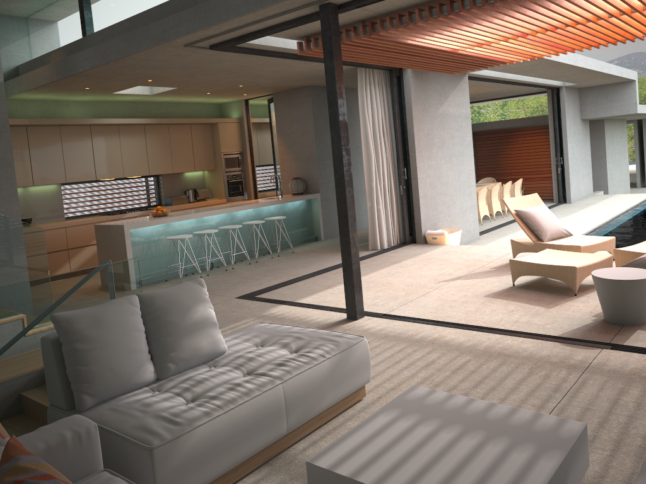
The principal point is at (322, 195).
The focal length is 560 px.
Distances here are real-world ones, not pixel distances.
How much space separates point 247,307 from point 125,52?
3283 millimetres

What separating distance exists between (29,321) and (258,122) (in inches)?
371

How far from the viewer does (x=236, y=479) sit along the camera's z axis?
8.91 ft

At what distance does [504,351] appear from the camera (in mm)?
4115

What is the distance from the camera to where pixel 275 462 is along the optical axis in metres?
2.88

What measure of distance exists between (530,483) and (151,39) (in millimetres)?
5638

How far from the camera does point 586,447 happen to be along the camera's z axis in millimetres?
2485

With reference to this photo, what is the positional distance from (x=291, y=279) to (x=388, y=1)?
375 centimetres

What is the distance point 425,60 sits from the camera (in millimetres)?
7700

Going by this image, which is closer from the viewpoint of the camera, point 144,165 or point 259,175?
point 144,165

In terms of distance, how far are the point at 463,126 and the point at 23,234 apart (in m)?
7.84

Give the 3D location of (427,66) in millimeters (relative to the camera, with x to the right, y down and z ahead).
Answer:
(1534, -1894, 8192)

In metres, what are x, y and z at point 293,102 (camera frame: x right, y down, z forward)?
(-0.57, -1.81, 10.84)

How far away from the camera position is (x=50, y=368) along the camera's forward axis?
2884 mm

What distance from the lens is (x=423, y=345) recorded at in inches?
174

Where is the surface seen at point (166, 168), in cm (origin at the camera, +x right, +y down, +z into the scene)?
(-300, -51, 1071)

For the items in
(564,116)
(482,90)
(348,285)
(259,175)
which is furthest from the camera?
(564,116)

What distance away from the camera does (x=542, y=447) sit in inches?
92.1

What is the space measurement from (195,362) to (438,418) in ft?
4.69

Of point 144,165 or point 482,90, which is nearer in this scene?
point 144,165

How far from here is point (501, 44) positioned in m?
6.93

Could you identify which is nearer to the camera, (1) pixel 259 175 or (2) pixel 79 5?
(2) pixel 79 5

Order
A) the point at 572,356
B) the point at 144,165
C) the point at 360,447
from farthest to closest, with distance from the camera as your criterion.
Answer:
1. the point at 144,165
2. the point at 572,356
3. the point at 360,447
